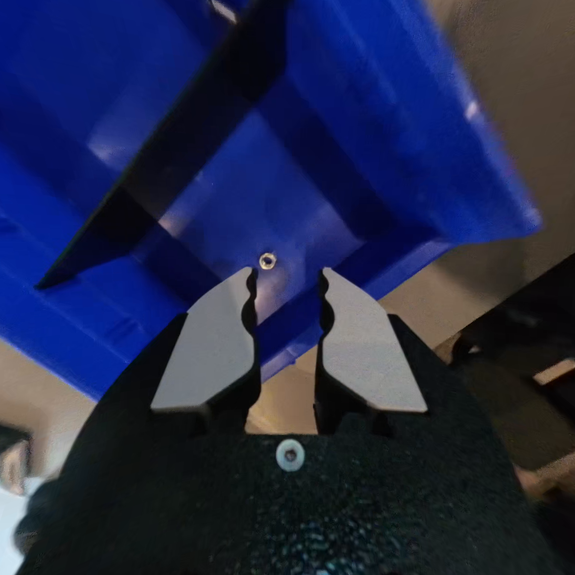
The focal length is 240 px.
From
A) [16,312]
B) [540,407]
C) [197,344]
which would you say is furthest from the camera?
[540,407]

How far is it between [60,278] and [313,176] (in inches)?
7.15

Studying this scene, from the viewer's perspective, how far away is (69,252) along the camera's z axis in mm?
133

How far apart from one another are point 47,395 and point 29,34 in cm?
32.2

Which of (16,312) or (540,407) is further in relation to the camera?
(540,407)

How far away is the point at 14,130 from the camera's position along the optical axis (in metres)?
0.180

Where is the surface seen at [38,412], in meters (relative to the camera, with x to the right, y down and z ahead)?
(-0.286, 0.143, 0.277)

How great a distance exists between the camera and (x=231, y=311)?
9.5cm

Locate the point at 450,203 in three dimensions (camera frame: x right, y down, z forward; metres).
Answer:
(0.082, -0.042, 0.121)

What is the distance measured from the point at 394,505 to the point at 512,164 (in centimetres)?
23.4

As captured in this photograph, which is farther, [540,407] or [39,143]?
[540,407]

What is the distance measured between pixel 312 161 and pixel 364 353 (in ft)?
0.502

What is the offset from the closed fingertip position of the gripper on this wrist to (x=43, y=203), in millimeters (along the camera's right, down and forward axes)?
(-180, -53, 34)

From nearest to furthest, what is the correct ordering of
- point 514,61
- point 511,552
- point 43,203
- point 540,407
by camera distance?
point 511,552 < point 514,61 < point 43,203 < point 540,407

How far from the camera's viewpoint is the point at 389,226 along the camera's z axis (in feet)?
0.627

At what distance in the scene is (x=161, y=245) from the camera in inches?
8.11

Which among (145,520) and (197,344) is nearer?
(145,520)

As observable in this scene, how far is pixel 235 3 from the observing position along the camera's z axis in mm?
145

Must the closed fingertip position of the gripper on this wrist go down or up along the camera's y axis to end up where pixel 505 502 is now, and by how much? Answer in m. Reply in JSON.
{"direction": "down", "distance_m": 0.051}

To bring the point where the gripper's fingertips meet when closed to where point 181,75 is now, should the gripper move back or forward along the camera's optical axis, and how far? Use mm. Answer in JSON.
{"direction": "forward", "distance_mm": 20}

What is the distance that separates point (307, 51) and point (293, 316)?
166mm

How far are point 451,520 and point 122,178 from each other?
15.9 cm

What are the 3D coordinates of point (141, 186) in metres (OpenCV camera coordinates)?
(-0.083, -0.057, 0.137)

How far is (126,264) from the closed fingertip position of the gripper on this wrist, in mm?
145

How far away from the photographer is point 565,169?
17.4 centimetres

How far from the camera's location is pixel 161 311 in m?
0.200

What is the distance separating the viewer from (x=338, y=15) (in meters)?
0.096
